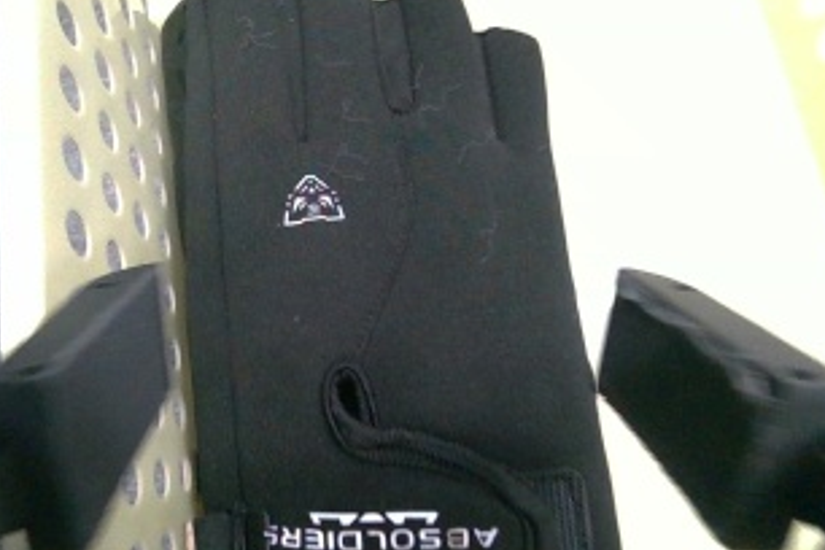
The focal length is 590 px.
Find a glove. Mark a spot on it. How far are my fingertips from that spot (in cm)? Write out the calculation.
Where the fingertips would meet: at (373, 290), depth ≈ 10.8 cm
Glove: at (405, 478), depth ≈ 12.7 cm
Ahead = object depth - fingertip depth = 12.7 - 10.8 = 1.9 cm
Right of the fingertips ≈ 0.8 cm
Down from the fingertips ≈ 4.0 cm
Total distance = sqrt(ahead^2 + right^2 + down^2) = sqrt(1.9^2 + 0.8^2 + 4.0^2) = 4.5 cm
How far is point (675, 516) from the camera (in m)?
0.153
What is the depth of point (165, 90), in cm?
17.0
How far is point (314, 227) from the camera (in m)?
0.141
